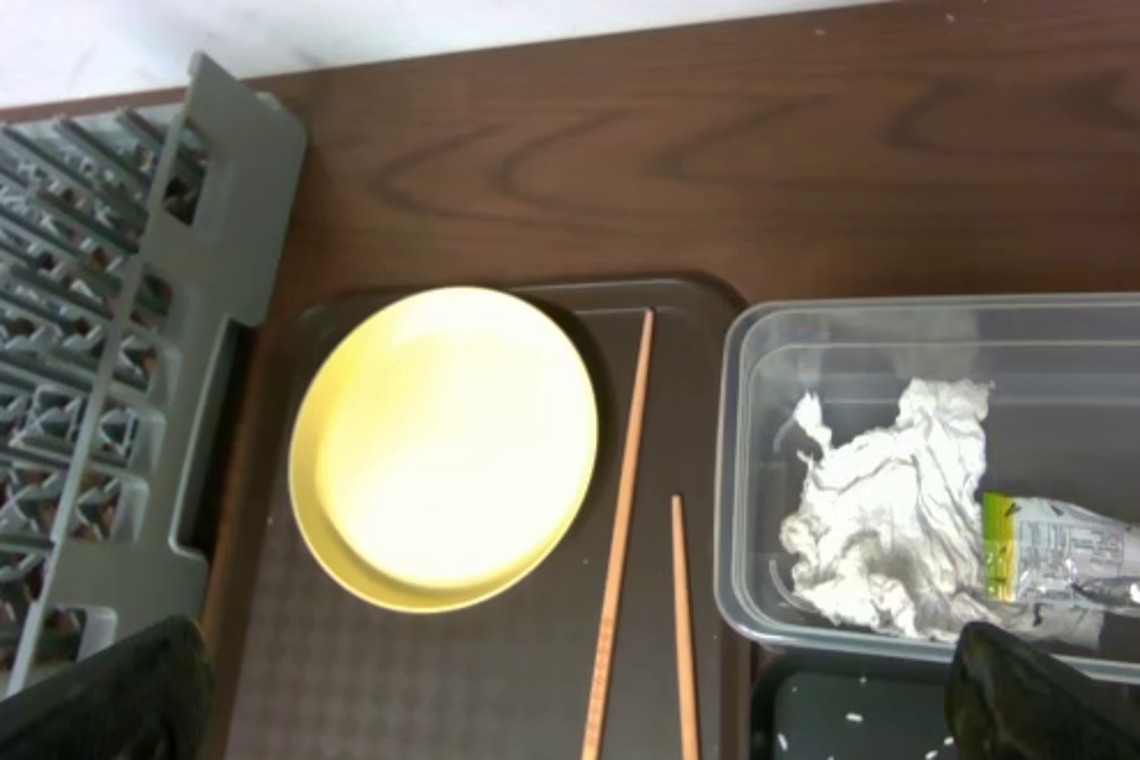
The real-world width of the yellow plate near (445, 424) is close to 187 millimeters.
Between the yellow plate near (445, 424) and the grey dish rack near (97, 222), the one closer to the camera is the yellow plate.
In the real scene, the longer chopstick near (646, 353) and the yellow plate near (445, 424) are separated by 123 millimeters, point to point.
